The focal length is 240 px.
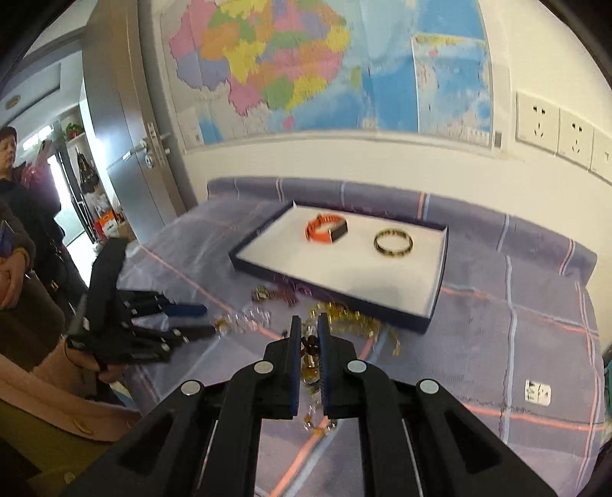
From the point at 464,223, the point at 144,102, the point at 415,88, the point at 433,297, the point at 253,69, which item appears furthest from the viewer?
the point at 144,102

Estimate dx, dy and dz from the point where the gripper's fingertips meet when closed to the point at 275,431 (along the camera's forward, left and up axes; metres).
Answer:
(0.046, 0.030, -0.117)

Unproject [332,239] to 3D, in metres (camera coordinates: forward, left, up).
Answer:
(0.371, -0.040, 0.040)

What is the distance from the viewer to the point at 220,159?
0.64 meters

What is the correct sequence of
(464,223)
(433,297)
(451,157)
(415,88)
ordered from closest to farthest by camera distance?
(433,297) < (415,88) < (451,157) < (464,223)

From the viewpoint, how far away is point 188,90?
0.52 m

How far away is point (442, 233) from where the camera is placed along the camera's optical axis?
0.33m

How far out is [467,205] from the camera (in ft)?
1.12

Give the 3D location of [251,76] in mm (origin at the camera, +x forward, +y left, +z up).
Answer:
(405, 130, 439)

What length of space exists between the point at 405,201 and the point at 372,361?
308mm

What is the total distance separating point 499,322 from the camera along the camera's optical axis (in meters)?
0.21

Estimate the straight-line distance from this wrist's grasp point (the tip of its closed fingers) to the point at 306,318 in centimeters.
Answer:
14.9

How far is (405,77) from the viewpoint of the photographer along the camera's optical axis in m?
0.27

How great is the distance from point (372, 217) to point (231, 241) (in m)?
0.26

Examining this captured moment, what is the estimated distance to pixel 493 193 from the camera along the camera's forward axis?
305mm

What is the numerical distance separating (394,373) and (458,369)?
7.1 cm

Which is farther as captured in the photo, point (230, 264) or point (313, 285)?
point (230, 264)

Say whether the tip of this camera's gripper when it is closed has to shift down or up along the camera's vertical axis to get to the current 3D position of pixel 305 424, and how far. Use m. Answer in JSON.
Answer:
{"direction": "down", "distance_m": 0.109}

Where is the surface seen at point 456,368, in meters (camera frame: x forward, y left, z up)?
(0.187, -0.151, -0.106)

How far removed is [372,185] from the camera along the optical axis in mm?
437

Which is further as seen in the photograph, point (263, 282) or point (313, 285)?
point (263, 282)

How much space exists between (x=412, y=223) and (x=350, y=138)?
8.19 inches

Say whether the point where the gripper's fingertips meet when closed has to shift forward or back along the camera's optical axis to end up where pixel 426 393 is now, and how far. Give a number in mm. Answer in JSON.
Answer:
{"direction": "back", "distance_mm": 68}

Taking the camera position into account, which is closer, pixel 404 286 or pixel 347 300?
pixel 347 300

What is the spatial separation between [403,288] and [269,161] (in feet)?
1.49

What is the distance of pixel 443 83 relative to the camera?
9.62 inches

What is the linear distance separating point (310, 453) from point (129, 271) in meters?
0.51
